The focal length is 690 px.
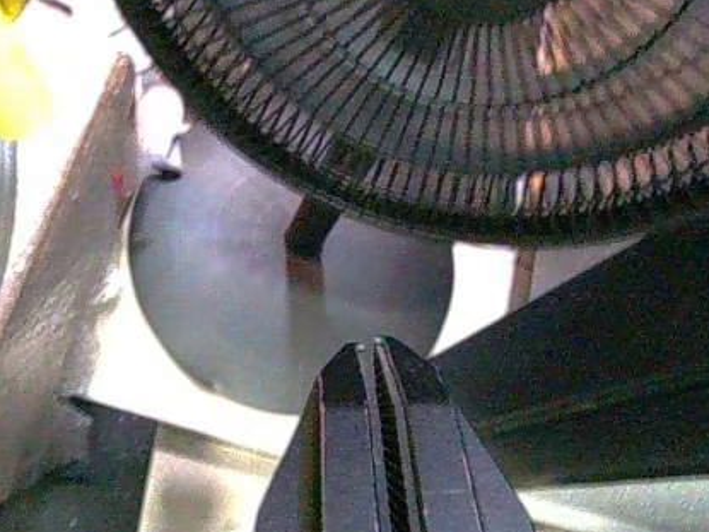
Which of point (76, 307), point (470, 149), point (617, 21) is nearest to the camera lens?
point (617, 21)

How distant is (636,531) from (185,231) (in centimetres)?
52.2

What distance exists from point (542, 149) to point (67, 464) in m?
0.485

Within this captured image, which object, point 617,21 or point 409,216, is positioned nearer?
point 617,21

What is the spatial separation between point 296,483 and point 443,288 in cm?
68.1

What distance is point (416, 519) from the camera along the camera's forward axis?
75 mm

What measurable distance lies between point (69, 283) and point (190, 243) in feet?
0.523

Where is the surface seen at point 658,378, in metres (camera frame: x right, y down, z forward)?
(0.150, 0.056, 0.353)

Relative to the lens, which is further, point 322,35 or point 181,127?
point 181,127

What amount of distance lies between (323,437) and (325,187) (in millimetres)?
308

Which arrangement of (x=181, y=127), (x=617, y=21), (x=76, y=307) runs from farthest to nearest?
(x=181, y=127), (x=76, y=307), (x=617, y=21)

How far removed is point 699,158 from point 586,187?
0.172 feet

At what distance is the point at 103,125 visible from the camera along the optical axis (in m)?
0.511

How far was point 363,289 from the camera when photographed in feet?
2.335

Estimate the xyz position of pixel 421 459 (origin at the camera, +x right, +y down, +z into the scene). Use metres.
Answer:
(0.008, 0.022, 0.080)

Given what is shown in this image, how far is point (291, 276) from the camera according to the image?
0.699m

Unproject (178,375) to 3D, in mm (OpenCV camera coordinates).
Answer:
(-169, 104, 651)

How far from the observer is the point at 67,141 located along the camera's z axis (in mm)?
465

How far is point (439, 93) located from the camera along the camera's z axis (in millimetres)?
343

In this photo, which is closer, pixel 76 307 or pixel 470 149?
pixel 470 149

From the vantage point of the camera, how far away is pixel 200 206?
694mm

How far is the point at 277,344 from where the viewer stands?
0.673 m

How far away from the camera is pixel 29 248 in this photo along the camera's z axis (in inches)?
16.65
